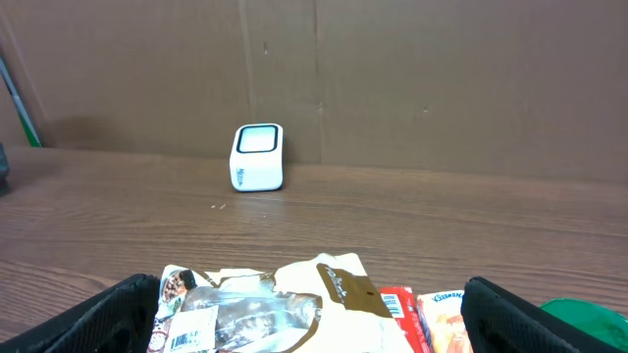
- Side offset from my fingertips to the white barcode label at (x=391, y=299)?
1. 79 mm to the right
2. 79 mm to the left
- 1. 79 mm to the right
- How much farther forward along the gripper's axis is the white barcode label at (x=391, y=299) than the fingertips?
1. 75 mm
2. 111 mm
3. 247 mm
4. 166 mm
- 4. 166 mm
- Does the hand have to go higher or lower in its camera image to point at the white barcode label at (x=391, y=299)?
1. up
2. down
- 2. down
